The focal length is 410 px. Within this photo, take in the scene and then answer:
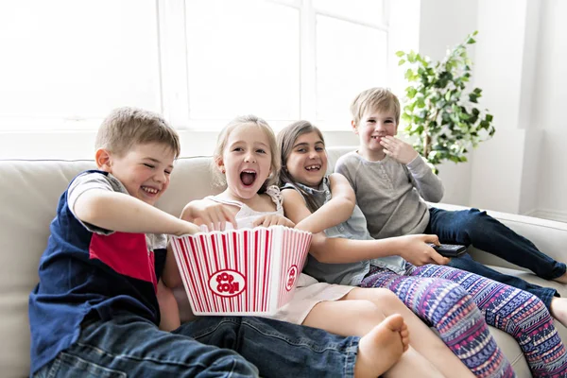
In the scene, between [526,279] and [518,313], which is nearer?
[518,313]

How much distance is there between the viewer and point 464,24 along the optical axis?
339 centimetres

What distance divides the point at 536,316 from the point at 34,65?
199 centimetres

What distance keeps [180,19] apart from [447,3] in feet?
7.54

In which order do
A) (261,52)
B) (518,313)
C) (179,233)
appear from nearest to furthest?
(179,233), (518,313), (261,52)

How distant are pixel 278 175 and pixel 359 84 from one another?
2.17 meters

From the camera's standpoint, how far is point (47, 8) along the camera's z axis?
1.68m

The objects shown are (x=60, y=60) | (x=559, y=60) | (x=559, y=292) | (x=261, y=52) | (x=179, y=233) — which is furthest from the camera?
(x=559, y=60)

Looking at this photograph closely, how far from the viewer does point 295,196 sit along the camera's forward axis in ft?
4.26

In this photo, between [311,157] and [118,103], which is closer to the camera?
[311,157]

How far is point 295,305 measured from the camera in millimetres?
1062

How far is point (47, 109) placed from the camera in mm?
1709

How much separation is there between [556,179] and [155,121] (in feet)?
12.3

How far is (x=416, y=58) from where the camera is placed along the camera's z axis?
258 centimetres

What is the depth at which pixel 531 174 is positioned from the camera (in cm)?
359

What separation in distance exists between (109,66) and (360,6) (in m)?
2.14

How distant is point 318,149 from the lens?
1.40 m

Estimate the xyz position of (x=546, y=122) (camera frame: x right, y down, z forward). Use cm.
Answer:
(230, -58, 357)

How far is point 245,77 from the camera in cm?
247

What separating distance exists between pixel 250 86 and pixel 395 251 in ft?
5.41

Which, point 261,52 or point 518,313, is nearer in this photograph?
point 518,313

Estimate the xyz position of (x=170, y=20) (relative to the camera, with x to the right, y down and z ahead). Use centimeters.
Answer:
(-53, -79, 191)

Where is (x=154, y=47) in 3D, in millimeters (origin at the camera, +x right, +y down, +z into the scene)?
(-616, -674, 1945)
